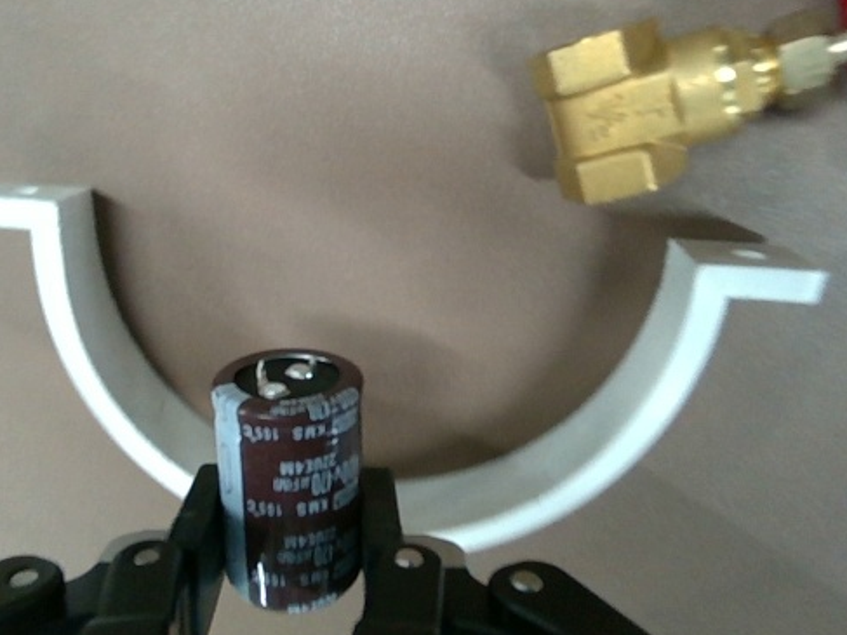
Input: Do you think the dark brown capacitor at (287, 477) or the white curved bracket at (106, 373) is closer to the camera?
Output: the dark brown capacitor
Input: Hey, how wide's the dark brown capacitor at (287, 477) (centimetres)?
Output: 2.8 centimetres
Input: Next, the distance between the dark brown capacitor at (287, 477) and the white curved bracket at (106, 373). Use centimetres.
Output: 7.1 centimetres
